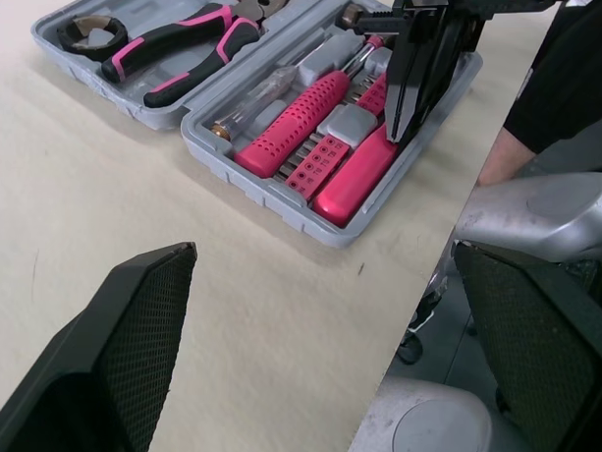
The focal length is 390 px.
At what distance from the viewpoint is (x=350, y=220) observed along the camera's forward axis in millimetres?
203

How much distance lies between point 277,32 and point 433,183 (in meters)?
0.152

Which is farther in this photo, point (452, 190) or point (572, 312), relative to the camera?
point (452, 190)

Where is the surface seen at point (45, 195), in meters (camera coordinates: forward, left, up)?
(0.204, 0.139, 0.017)

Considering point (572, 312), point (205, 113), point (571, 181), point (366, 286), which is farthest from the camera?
point (571, 181)

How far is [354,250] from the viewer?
21.1 centimetres

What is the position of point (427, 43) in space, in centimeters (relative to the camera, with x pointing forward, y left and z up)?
(19.8, -6.6, 9.5)

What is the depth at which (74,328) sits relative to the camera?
0.061m

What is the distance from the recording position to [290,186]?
206 mm

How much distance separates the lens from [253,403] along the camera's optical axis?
16.8 centimetres

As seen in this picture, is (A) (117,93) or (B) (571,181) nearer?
(A) (117,93)

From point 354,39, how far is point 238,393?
0.814ft

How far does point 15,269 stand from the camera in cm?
18.1

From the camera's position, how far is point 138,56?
239mm

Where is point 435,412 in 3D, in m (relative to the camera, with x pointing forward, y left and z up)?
(0.244, -0.086, -0.120)

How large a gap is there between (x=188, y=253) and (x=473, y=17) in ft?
0.654

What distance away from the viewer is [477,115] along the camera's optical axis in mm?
278

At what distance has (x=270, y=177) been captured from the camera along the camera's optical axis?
0.700 feet

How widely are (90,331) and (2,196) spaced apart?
0.633ft

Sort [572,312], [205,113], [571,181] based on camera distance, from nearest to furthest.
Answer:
[572,312]
[205,113]
[571,181]

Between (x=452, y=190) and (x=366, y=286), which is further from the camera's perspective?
(x=452, y=190)

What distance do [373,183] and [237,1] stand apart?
189 millimetres

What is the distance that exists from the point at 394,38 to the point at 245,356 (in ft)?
0.816
